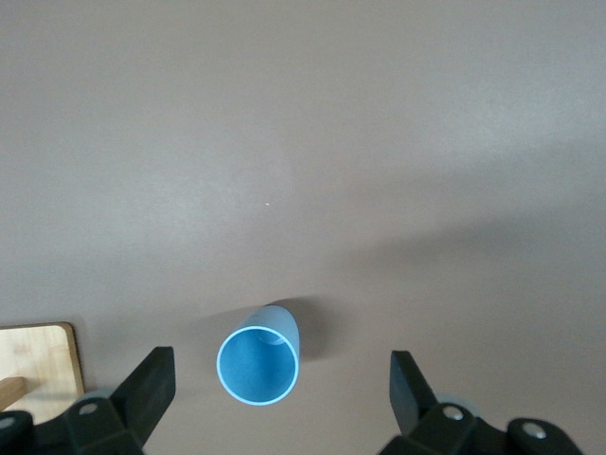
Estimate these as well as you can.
Operator: The light-blue cup @ 258,362 sideways from the fingers: how far?
[a] right by 0.045 metres
[b] left by 0.045 metres
Robot: [b] left by 0.045 metres
Operator: In the approach direction, what's the distance between the fingertips and the light-blue cup @ 258,362?
[a] 0.356 metres
[b] 0.243 metres
Robot: [b] 0.243 metres
